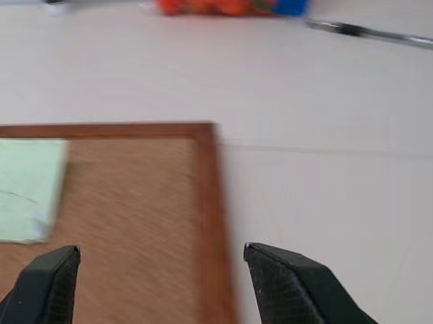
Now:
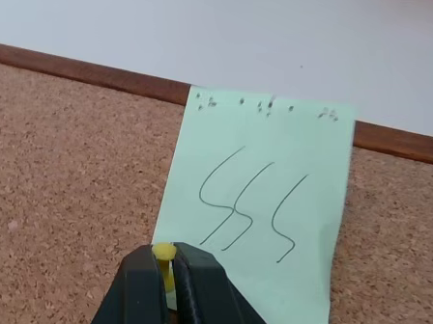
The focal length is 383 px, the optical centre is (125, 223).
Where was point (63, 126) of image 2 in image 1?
out of view
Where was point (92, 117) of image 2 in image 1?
out of view
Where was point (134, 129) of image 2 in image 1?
out of view
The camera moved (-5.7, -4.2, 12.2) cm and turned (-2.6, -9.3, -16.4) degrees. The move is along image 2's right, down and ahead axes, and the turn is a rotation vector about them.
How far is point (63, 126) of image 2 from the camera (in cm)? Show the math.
In image 1: out of view, so can't triangulate
Estimated depth ≈ 16.2 cm
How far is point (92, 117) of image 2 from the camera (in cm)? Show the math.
In image 1: out of view, so can't triangulate
Estimated depth ≈ 16.8 cm
